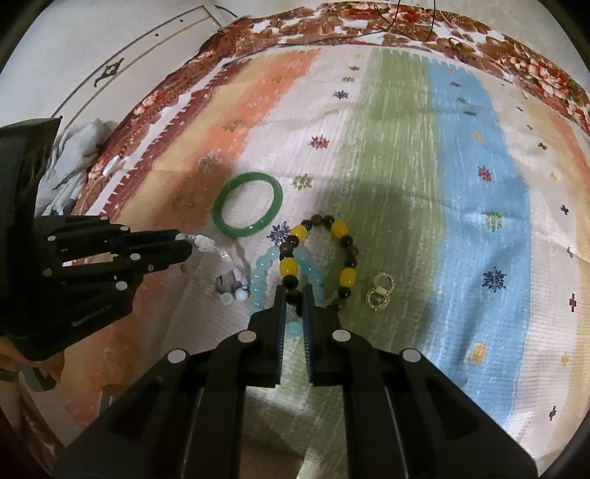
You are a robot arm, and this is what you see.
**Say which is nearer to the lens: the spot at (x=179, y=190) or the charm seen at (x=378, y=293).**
the charm seen at (x=378, y=293)

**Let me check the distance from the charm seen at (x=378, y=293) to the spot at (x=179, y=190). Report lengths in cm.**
25.2 cm

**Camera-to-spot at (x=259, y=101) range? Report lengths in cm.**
30.8 cm

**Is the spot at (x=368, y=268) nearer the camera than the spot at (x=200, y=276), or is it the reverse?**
the spot at (x=368, y=268)

